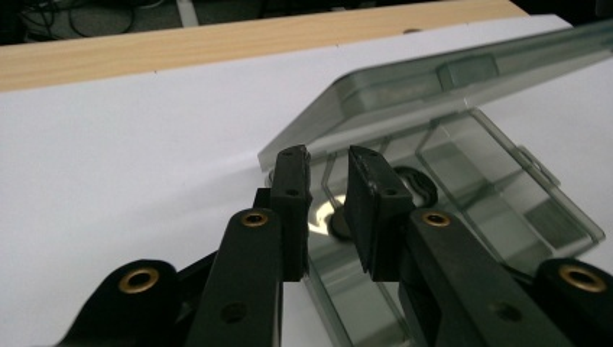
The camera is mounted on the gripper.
<question>Which has the lower depth value, the box at <463, 187> or the spot at pixel <234, 253>?</question>
<answer>spot at pixel <234, 253></answer>
<question>Which has the lower depth value, the raised lid at <434, 80> or the spot at pixel <64, 171>?</question>
<answer>raised lid at <434, 80></answer>
<question>Which has the lower depth value, the spot at pixel <412, 217> or the spot at pixel <152, 132>?</question>
<answer>spot at pixel <412, 217></answer>
<question>Which has the lower depth value, the spot at pixel <463, 180> or the spot at pixel <230, 333>?</question>
<answer>spot at pixel <230, 333></answer>
<question>I'd like the distance from the camera to the spot at pixel <32, 239>. (in cm)</question>
<answer>19.9</answer>
<question>Using depth, how far is the raised lid at <434, 80> from the box at <463, 187> (cm)?</question>
<answer>20.4</answer>
